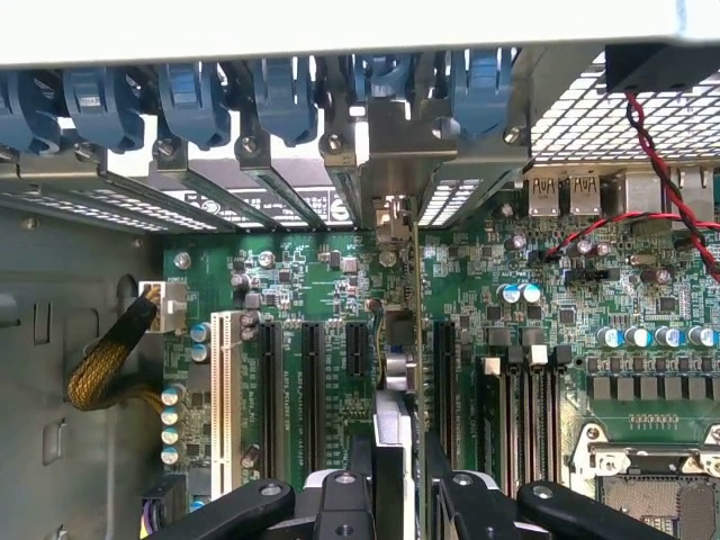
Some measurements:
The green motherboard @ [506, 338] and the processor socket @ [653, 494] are 3.8 inches apart.
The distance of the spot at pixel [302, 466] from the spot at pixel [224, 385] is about 2.1 inches.
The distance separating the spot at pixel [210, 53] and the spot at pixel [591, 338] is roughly 8.0 inches.
